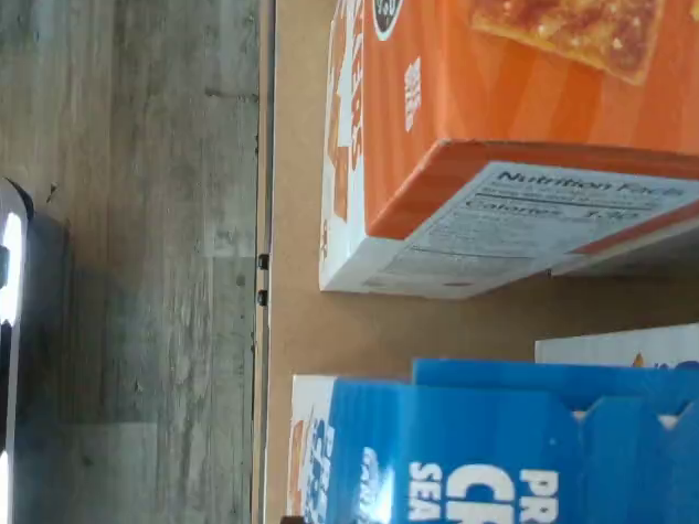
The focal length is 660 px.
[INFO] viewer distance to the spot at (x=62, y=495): 0.944 m
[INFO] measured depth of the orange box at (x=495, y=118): 0.117 m
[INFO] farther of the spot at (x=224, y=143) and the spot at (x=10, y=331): The spot at (x=224, y=143)
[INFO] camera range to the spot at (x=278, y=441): 0.306 m
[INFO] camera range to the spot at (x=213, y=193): 1.052 m
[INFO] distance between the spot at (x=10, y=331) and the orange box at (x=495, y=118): 0.717 m
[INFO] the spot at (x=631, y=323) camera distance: 0.337 m
